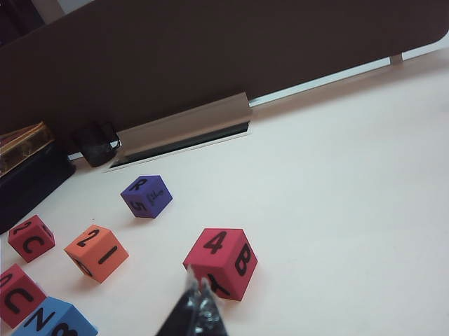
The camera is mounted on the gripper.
Would nudging the purple block seen at [147, 195] leftward in the camera's view give it more room from the blue block seen at [57, 316]? Answer in JSON. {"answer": "no"}
If the purple block seen at [147, 195] were pushed sideways until it fit snugly against the red block seen at [222, 257], which way would it travel in the photo, right or left? Answer in JSON. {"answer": "right"}
Starting at the red block seen at [222, 257] in the picture, which direction, left or right, leads horizontally to the blue block seen at [57, 316]? Answer in JSON. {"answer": "left"}
With y growing downward, would a filter keeping objects whose y is smaller than the y of the blue block seen at [57, 316] keep the red block seen at [222, 257]? Answer in JSON. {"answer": "yes"}
If a function returns true when its first argument is nearer the camera, does `check(the purple block seen at [147, 195], the red block seen at [222, 257])` return true? Answer in JSON. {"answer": "no"}
The orange block seen at [97, 252] lands on which side, left or right, if the image is flipped top-to-bottom? Answer in JSON. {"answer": "left"}
